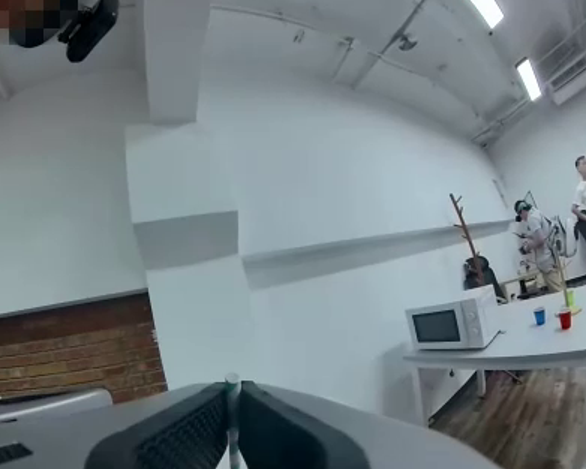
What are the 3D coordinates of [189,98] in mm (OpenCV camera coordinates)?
(-402, -596, 839)

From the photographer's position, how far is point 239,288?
870 mm

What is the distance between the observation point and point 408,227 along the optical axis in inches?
62.99

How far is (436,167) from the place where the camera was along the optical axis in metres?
2.306

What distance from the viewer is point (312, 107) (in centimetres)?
169.5

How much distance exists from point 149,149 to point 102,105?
2.265 feet

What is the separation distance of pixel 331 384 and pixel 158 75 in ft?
5.328

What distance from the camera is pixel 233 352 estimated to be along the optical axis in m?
0.761

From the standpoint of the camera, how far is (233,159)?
1151 millimetres

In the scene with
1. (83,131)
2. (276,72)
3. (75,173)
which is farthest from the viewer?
(276,72)

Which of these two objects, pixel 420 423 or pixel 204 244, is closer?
pixel 204 244

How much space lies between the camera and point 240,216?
40.46 inches

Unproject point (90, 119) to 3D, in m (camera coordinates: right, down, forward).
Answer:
(-1.071, -0.712, 0.904)

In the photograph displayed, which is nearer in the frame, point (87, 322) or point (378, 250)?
point (87, 322)

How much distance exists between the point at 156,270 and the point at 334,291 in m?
0.947

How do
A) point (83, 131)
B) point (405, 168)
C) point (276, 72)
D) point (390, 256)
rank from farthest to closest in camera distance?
point (405, 168) → point (276, 72) → point (390, 256) → point (83, 131)

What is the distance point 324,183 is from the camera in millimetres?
1370

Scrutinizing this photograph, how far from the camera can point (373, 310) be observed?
1365mm

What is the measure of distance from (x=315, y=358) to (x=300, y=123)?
146.0 centimetres

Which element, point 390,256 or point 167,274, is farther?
point 390,256

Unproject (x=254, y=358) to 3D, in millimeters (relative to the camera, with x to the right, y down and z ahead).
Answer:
(-135, 482, 788)

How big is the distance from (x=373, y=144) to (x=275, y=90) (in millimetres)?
867

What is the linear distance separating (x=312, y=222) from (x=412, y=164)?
55.69 inches
